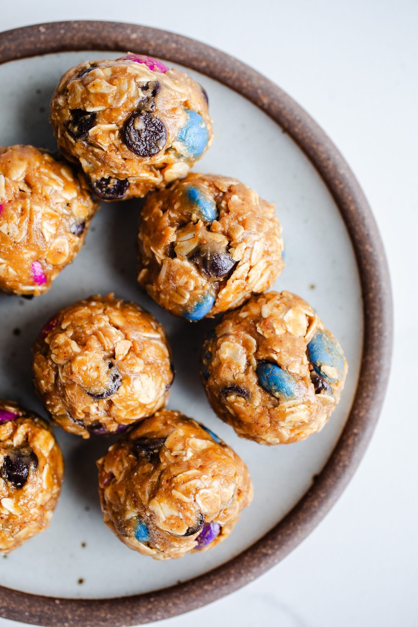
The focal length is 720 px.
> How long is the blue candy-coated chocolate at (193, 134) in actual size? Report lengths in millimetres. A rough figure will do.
12 mm.
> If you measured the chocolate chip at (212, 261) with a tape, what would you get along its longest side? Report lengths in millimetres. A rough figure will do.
11 mm.
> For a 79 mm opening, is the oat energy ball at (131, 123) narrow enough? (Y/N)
Y.
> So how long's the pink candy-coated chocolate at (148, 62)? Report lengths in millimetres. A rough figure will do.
12 mm.
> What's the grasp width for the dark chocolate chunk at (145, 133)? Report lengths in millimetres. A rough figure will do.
11 mm.
